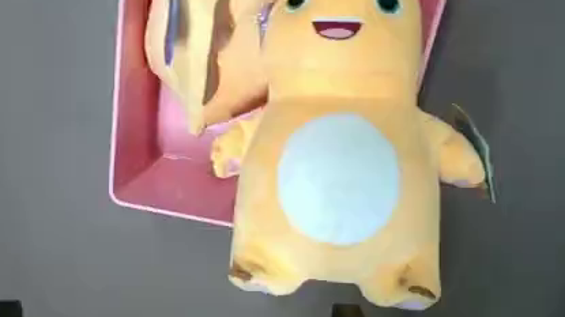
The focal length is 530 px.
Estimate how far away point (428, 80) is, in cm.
49.4
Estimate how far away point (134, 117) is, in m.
0.494
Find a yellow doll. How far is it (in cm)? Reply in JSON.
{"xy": [341, 159], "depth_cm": 33.3}
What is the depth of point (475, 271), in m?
0.561
